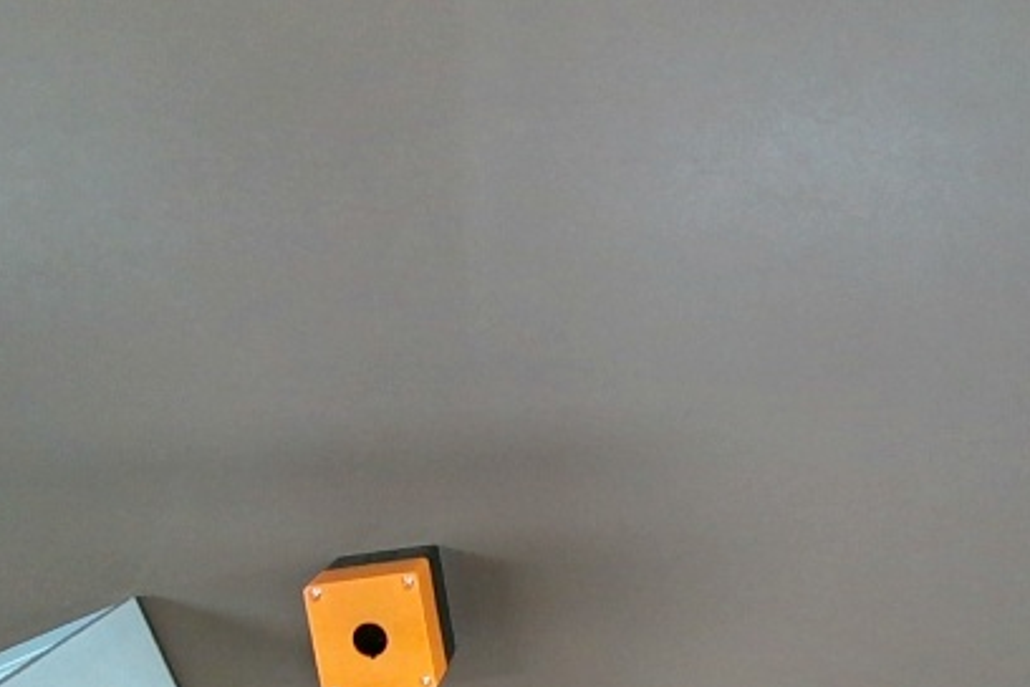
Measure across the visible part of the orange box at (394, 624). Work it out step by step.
Actual size ≈ 8.4 cm
Edges: (312, 637), (449, 616)
Size in the image = √((449 − 312)² + (637 − 616)²) = 139 px
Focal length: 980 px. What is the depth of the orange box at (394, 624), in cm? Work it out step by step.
Distance = focal length × actual size / size in the image = 980 × 8.4 / 139 = 59.2 cm
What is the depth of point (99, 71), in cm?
62.9
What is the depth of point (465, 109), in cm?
62.7
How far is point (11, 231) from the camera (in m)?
0.640
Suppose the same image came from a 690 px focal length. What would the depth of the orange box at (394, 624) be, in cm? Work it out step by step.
Distance = focal length × actual size / size in the image = 690 × 8.4 / 139 = 41.7 cm
